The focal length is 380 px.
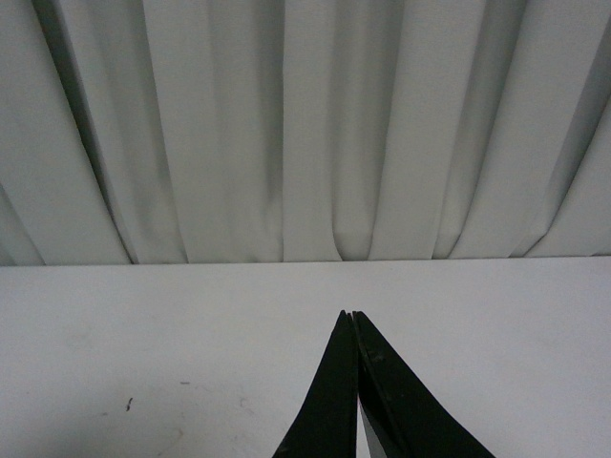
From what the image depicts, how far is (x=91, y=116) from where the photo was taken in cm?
43.1

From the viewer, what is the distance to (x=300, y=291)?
1.718ft

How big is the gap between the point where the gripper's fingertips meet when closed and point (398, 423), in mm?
39

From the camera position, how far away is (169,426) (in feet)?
1.17

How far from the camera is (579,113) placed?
43.5 centimetres

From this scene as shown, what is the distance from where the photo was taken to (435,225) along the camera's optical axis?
1.695 feet

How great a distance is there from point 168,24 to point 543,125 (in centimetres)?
41.6

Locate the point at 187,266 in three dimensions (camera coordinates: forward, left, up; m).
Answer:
(0.576, 0.179, -0.050)

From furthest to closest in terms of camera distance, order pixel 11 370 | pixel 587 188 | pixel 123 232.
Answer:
pixel 123 232, pixel 587 188, pixel 11 370

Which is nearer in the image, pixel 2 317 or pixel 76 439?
pixel 76 439

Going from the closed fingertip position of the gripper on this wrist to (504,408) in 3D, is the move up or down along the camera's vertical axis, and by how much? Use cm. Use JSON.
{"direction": "down", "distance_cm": 14.9}

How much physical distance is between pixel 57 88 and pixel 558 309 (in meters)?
0.66

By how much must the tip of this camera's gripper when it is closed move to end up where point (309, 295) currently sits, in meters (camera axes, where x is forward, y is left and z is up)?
(0.417, 0.002, -0.061)

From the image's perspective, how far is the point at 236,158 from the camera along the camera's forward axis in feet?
1.50

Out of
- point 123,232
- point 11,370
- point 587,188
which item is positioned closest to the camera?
point 11,370

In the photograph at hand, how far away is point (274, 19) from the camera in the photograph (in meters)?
0.38

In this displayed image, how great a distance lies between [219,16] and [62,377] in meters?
0.41

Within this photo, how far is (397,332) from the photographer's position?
1.501 feet

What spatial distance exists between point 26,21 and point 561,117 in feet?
1.89

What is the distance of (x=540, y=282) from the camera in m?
0.53

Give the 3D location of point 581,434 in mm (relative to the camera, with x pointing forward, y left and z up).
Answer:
(344, -252, -184)

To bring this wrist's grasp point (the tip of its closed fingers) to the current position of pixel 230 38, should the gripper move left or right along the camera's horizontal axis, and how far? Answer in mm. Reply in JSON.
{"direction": "left", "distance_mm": 85}

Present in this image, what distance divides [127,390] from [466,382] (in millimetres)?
354

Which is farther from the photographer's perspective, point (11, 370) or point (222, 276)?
point (222, 276)

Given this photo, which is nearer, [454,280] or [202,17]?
[202,17]

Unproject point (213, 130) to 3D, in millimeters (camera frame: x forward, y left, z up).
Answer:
(432, 105, 118)

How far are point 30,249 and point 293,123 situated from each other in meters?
0.45
